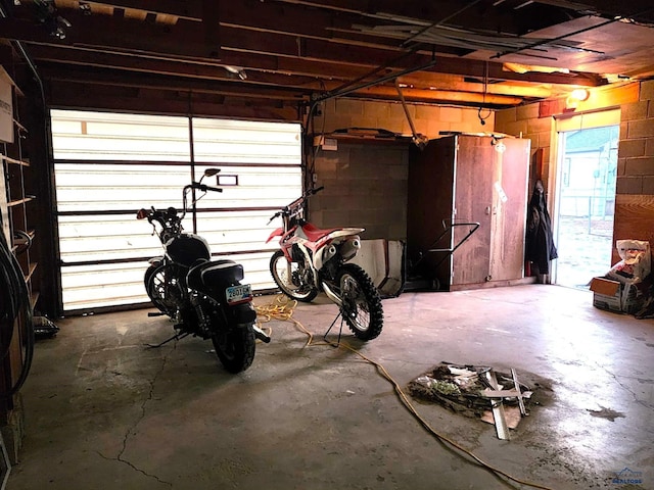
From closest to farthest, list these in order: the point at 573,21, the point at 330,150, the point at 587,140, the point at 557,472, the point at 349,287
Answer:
the point at 557,472, the point at 573,21, the point at 349,287, the point at 330,150, the point at 587,140

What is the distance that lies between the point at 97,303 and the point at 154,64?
2527mm

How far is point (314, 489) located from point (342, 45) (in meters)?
3.59

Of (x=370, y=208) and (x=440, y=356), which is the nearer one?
(x=440, y=356)

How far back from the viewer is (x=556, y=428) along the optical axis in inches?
98.6

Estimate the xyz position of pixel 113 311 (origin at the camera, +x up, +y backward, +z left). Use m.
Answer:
(-0.70, -5.02, 2.24)

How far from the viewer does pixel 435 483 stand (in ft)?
6.72

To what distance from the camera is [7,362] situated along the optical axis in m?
2.23

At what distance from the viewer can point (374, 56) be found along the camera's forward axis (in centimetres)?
439

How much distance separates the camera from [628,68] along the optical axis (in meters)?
4.63

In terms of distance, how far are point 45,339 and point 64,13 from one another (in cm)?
260

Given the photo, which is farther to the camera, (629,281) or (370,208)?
(370,208)

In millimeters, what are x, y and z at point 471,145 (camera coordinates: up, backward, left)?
(1208, -5773, -1753)

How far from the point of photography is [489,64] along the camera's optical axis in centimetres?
485

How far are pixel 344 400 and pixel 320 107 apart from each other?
4050 mm

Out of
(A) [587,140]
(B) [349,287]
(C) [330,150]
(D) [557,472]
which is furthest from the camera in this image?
(A) [587,140]

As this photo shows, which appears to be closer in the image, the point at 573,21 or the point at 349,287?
the point at 573,21

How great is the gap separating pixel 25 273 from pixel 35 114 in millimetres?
1587

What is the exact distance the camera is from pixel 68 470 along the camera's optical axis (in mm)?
2154

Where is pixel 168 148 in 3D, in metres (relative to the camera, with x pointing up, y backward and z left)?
(1.07, -5.26, 1.75)

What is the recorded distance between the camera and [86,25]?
10.9ft

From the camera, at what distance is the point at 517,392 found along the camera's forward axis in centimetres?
286

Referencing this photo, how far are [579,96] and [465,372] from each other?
4198 mm
